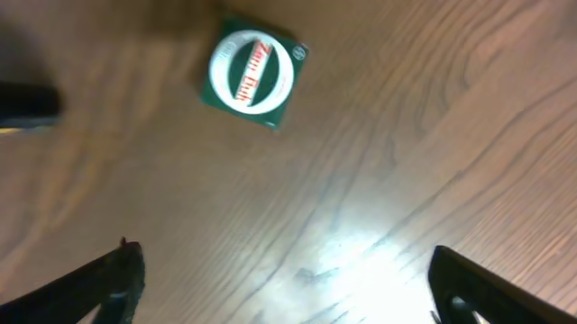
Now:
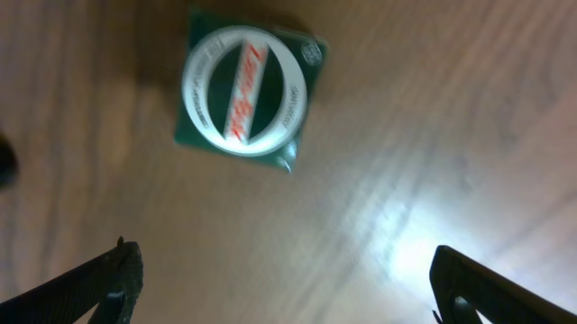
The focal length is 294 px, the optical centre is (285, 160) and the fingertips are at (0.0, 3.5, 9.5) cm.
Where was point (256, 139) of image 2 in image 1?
[256, 103]
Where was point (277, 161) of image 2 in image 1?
[268, 122]
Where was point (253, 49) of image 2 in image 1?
[262, 45]
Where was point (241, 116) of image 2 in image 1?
[248, 87]
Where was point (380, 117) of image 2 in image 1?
[339, 105]
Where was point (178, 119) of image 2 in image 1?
[204, 83]
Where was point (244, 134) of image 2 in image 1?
[249, 99]
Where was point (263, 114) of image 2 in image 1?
[263, 88]
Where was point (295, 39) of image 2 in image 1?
[289, 44]
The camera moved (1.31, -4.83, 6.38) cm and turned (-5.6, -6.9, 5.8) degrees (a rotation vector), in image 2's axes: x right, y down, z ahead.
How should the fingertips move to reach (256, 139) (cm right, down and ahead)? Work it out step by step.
Same point in image 1: (256, 103)
Lens distortion: small
Corrected for the turn = (256, 103) rotated by (5.6, 6.9, -5.8) degrees = (284, 74)
Disparity in y = 74 - 139 = -65 px
Pixels from centre = 74 - 160 = -86 px
Depth = (focal length × move down - pixels from centre × move ahead) / disparity = (294 × (-4.83) - (-86) × 6.38) / (-65) = (-1420.02 - (-548.68)) / (-65) = -871.34 / (-65) = 13.4 cm
Right of the camera = (x - centre x) × depth / focal length = (256 - 285) × 13.4 / 294 = -1.3 cm
Down from the camera = (y - centre y) × depth / focal length = (139 - 160) × 13.4 / 294 = -1.0 cm
Offset = (right, down, depth) - fingertips = (-1.3, -1.0, 13.4) - (0.0, 3.5, 9.5) = (-1.3, -4.5, 3.9) cm
Between the fingers? no
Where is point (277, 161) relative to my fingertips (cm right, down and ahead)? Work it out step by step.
Same point in image 1: (268, 122)
Lens distortion: small
Corrected for the turn = (268, 122) rotated by (5.6, 6.9, -5.8) degrees = (298, 93)
Disparity in y = 93 - 161 = -68 px
Pixels from centre = 93 - 160 = -67 px
Depth = (focal length × move down - pixels from centre × move ahead) / disparity = (294 × (-4.83) - (-67) × 6.38) / (-68) = (-1420.02 - (-427.46)) / (-68) = -992.56 / (-68) = 14.6 cm
Right of the camera = (x - centre x) × depth / focal length = (277 - 285) × 14.6 / 294 = -0.4 cm
Down from the camera = (y - centre y) × depth / focal length = (161 - 160) × 14.6 / 294 = 0.0 cm
Offset = (right, down, depth) - fingertips = (-0.4, 0.0, 14.6) - (0.0, 3.5, 9.5) = (-0.4, -3.5, 5.1) cm
Between the fingers? no
